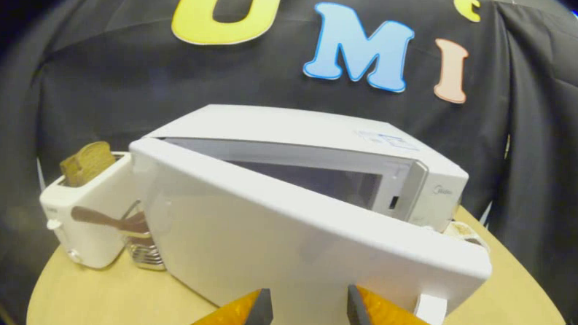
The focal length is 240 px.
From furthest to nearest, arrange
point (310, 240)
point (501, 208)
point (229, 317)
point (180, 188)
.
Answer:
point (501, 208)
point (180, 188)
point (310, 240)
point (229, 317)

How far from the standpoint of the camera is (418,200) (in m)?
0.27

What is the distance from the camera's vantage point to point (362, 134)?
0.36 meters

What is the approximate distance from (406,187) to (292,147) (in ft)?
0.54

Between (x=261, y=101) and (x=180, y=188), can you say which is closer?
(x=180, y=188)

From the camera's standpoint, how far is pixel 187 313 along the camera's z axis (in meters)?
0.27

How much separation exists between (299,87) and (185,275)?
2.044 ft

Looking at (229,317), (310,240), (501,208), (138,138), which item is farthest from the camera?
(501,208)

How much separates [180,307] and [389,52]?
948 mm

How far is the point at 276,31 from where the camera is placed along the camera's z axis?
0.59m

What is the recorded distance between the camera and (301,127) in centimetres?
34.6

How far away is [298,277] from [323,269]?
0.03 meters

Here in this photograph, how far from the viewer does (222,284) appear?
229 mm

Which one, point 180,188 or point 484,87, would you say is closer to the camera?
point 180,188

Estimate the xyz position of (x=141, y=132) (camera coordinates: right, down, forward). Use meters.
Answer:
(-0.455, -0.120, 0.614)

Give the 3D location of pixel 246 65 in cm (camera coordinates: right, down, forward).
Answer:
(-12.7, -32.4, 62.3)

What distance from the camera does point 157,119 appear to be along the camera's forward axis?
24.26 inches

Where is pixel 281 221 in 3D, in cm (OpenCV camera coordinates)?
(-0.5, 4.3, 14.3)

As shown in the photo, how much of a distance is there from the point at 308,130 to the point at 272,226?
0.699 ft

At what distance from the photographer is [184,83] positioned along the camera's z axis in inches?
23.60

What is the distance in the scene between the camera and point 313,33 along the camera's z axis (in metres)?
0.61

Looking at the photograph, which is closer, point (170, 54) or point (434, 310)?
point (434, 310)

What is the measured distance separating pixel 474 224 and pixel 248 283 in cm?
76.0
